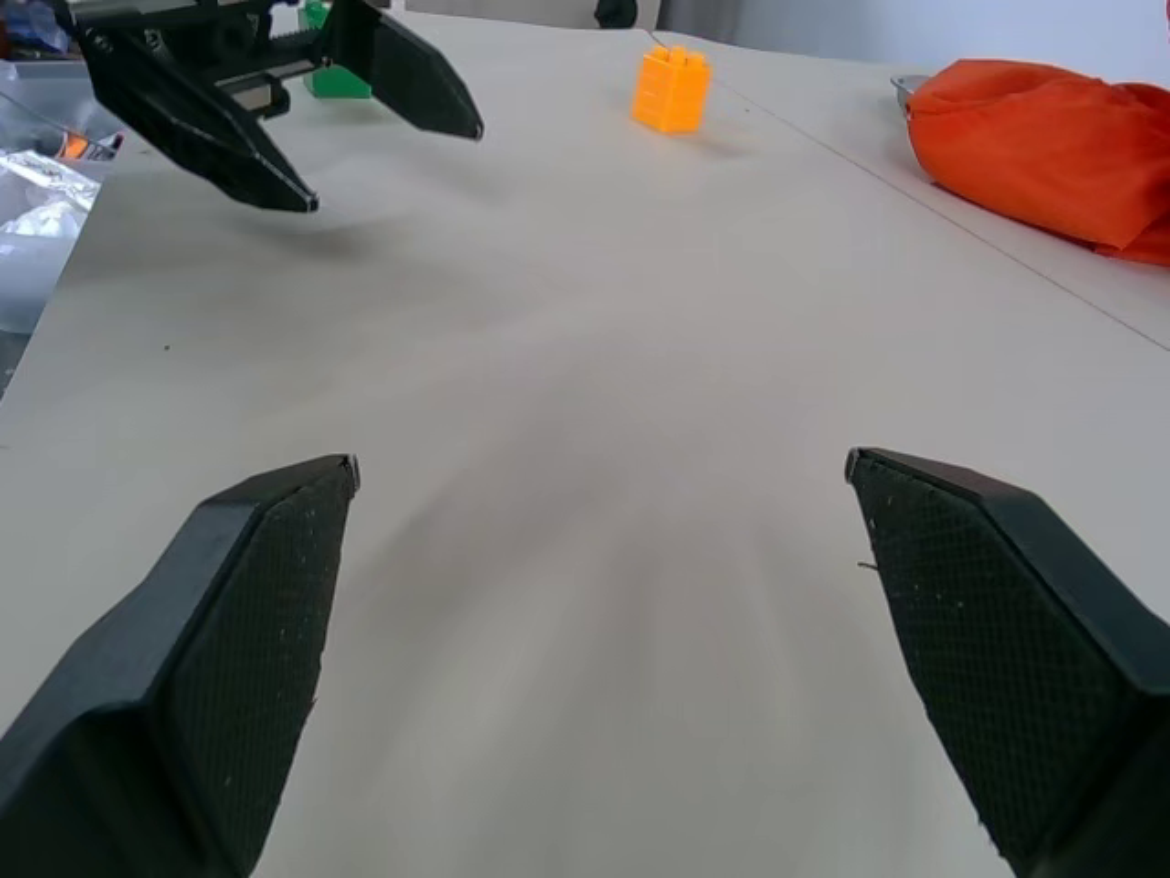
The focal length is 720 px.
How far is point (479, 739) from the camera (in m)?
0.125
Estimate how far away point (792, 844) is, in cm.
11.6
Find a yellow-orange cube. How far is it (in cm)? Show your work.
Position in the image: (677, 77)
Endpoints: (663, 130), (681, 46)
Size in pixels = sqrt((681 - 663)^2 + (130 - 46)^2) = 86 px
Physical size: about 5.0 cm
Depth = focal length * physical size / size in pixels = 720 * 5.0 / 86 = 41.9 cm
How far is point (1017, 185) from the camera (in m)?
0.414
